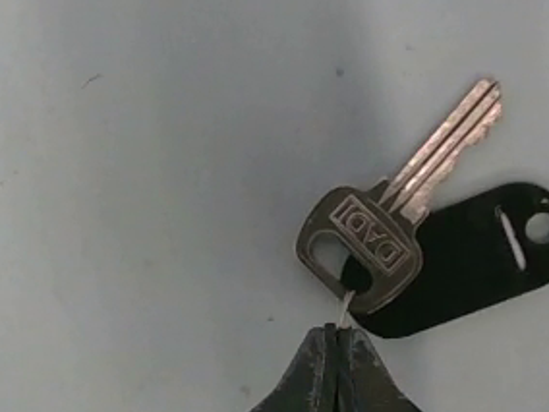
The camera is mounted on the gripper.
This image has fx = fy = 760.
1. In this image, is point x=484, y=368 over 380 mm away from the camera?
No
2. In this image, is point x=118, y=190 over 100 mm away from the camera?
Yes
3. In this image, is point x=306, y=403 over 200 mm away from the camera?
No
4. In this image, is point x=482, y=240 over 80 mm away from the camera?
Yes
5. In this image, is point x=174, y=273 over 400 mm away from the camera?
No
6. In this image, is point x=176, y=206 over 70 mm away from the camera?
Yes
